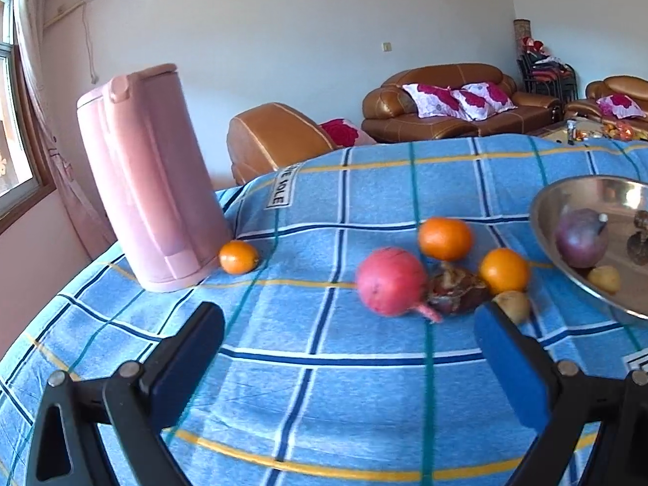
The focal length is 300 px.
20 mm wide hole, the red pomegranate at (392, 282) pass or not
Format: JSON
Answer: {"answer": false}
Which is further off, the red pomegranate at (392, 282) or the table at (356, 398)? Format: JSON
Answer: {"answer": "red pomegranate"}
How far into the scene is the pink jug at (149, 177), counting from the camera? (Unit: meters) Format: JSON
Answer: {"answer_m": 0.193}
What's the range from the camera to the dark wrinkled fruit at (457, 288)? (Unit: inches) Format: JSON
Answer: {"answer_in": 7.7}
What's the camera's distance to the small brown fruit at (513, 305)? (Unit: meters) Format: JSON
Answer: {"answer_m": 0.173}
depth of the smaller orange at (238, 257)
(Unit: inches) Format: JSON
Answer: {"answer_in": 11.2}
